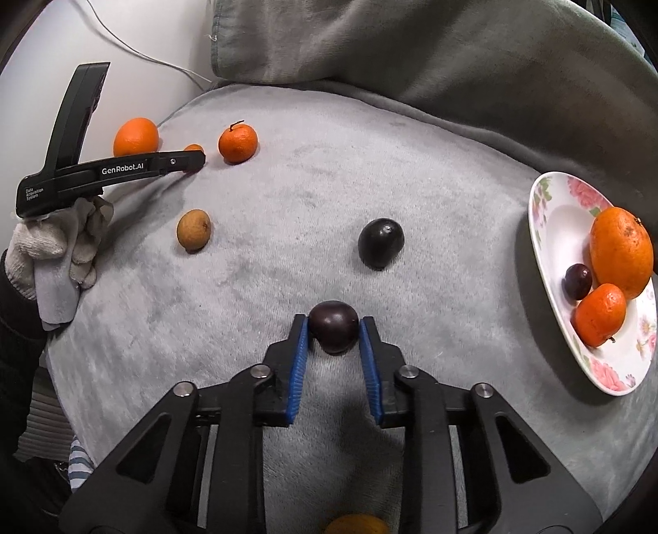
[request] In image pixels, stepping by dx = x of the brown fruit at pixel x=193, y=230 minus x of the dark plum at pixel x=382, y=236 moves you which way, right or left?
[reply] left
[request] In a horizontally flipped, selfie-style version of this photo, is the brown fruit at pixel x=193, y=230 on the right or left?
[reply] right
